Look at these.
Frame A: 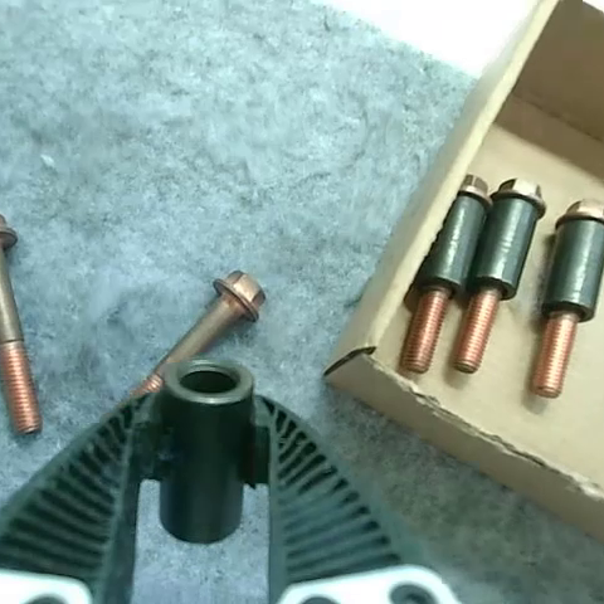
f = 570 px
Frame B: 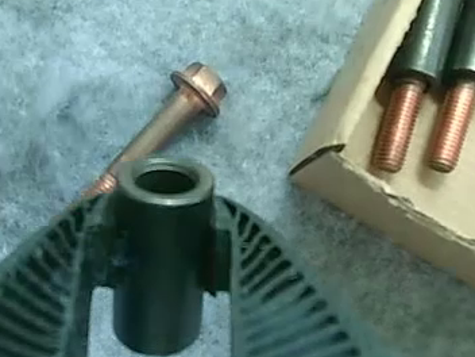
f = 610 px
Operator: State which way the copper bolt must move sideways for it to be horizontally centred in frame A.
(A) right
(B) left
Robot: B
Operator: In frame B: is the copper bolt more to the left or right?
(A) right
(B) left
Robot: A
